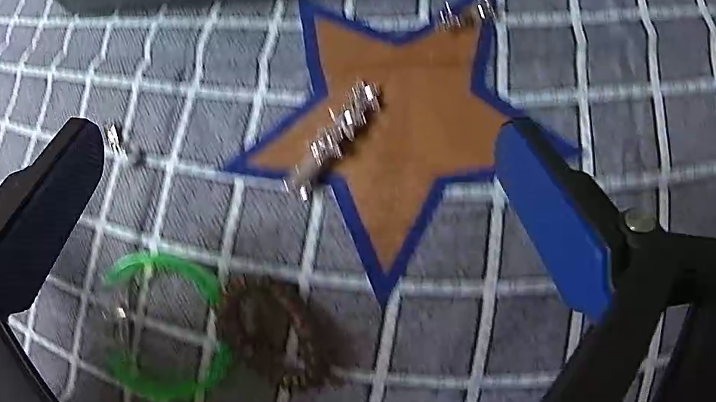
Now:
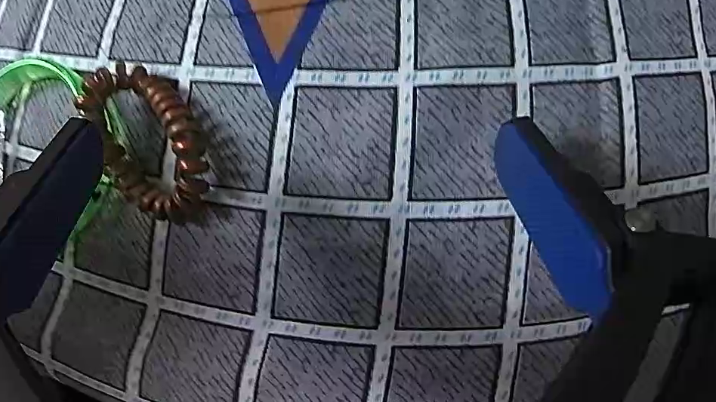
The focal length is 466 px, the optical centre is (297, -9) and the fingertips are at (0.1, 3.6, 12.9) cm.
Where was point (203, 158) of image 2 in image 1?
[322, 346]
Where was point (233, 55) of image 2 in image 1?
[346, 263]
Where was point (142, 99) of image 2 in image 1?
[270, 302]
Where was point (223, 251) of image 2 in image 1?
out of view
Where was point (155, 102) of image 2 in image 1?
[282, 305]
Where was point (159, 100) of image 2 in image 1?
[286, 304]
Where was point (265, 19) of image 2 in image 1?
[376, 238]
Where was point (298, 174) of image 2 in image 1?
[400, 358]
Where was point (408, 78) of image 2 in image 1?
[492, 287]
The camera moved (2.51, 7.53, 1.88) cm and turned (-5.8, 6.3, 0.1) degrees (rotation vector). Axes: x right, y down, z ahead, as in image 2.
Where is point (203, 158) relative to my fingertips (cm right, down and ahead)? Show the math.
Match in image 1: (322, 346)
Lens distortion: too large to triangulate
Estimated depth ≈ 14.4 cm
Right of the camera ≈ -3.1 cm
Down from the camera ≈ 5.5 cm
From the fingertips = (right, down, depth) - fingertips = (-3.1, 5.5, 14.4) - (0.1, 3.6, 12.9) = (-3.2, 1.9, 1.5) cm
Would the fingertips close on that exact spot? no
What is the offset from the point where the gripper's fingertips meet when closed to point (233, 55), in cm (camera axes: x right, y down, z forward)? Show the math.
Match in image 1: (346, 263)
Lens distortion: too large to triangulate
Estimated depth ≈ 16.6 cm
Right of the camera = (x - centre x) · depth / focal length = (233 - 297) · 16.6 / 466 = -2.3 cm
Down from the camera = (y - centre y) · depth / focal length = (55 - (-9)) · 16.6 / 466 = 2.3 cm
From the fingertips = (right, down, depth) - fingertips = (-2.3, 2.3, 16.6) - (0.1, 3.6, 12.9) = (-2.4, -1.3, 3.7) cm
Would the fingertips close on that exact spot? no
